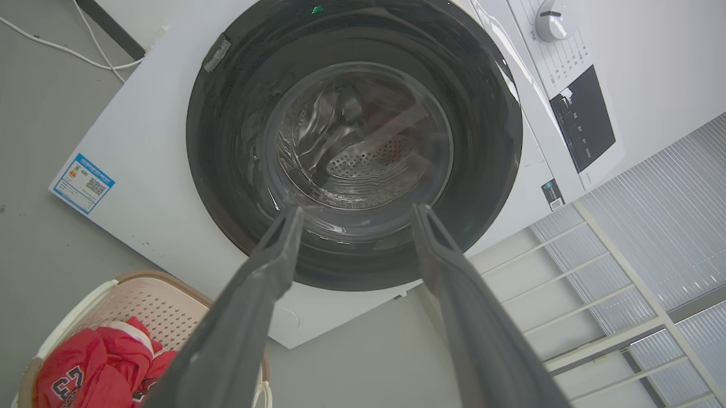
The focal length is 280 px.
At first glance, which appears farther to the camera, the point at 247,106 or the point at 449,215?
the point at 449,215

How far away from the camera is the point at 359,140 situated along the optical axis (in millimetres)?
482

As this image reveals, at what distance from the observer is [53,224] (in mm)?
471

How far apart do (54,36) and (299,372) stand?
1.094 meters

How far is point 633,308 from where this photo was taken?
5.272 feet

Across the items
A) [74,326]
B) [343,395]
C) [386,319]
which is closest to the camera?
[74,326]

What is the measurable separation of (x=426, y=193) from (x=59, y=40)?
101.7cm

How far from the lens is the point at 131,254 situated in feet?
1.797

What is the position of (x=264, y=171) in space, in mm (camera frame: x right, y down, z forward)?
(-161, -41, 472)

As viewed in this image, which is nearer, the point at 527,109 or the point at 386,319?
the point at 527,109

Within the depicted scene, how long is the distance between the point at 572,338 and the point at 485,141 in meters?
1.915

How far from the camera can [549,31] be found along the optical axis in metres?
0.354

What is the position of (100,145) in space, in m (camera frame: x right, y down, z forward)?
(-0.408, -0.079, 0.425)

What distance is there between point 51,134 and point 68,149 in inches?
1.64

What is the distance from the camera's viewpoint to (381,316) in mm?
1221

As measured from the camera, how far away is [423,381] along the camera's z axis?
120.5 centimetres

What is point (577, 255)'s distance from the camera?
5.409ft

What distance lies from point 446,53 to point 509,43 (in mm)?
103

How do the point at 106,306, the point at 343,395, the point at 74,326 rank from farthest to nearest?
the point at 343,395 → the point at 106,306 → the point at 74,326

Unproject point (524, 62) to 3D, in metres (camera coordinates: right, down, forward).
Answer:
(0.230, -0.188, 0.383)

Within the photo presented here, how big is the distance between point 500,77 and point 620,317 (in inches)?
82.90

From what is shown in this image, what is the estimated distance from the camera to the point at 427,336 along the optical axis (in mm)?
1491
